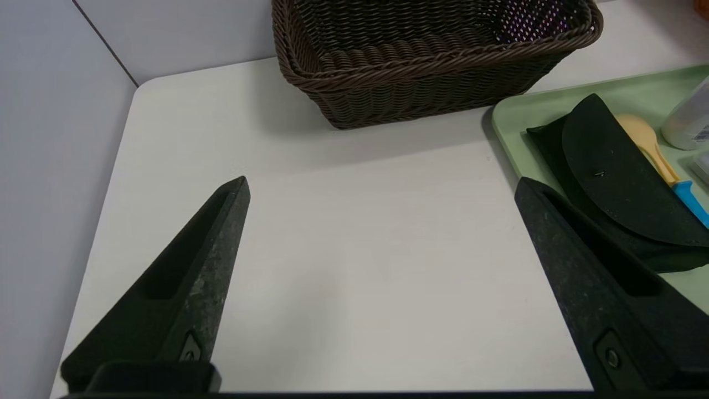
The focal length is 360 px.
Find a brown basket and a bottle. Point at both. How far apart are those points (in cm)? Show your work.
Brown basket: at (424, 70), depth ≈ 30.0 cm
Bottle: at (685, 126), depth ≈ 32.2 cm
Offset across the image ≈ 24.6 cm
Depth offset = 32.2 − 30.0 = 2.2 cm
Total distance = √(offset across the image² + depth offset²) = √(24.6² + 2.2²) = 24.7 cm
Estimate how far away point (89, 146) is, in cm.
38.9
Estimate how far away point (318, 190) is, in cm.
36.6
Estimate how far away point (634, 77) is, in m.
0.384
